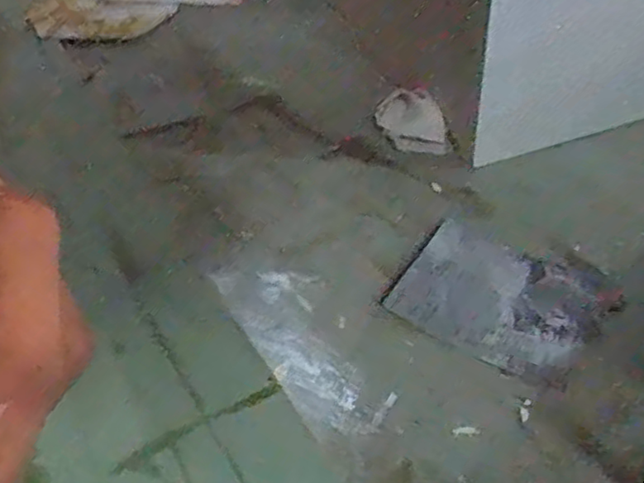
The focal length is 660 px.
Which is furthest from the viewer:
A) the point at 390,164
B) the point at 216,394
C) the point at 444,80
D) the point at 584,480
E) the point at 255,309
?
the point at 444,80

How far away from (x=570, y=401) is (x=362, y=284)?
0.144 metres

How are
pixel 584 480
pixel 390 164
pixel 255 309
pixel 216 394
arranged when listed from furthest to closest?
pixel 390 164, pixel 255 309, pixel 216 394, pixel 584 480

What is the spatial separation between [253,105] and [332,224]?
0.190m

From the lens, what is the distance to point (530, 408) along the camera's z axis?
0.358 metres

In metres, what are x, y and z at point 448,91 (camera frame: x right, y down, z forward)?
(0.118, -0.140, 0.612)

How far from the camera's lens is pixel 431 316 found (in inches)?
15.94

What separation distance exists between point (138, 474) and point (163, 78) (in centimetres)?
42.8

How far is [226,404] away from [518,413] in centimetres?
16.0

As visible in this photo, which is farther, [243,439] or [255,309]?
[255,309]

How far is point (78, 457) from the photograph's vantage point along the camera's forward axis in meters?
0.342

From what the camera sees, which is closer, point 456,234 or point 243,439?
point 243,439

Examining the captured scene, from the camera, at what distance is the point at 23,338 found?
13.0cm

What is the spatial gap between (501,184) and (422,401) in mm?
195

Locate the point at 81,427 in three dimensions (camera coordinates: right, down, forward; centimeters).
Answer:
(-13.0, 10.0, 35.5)

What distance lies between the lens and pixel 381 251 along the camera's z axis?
0.458 meters

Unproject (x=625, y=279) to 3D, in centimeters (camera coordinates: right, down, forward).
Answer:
(19.0, 2.4, 41.1)

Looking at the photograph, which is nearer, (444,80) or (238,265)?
(238,265)

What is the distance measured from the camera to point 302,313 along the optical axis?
1.376ft

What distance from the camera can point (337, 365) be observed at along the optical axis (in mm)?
386

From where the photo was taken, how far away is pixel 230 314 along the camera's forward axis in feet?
1.362

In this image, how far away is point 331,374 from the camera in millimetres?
383

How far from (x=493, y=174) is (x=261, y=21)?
417 millimetres
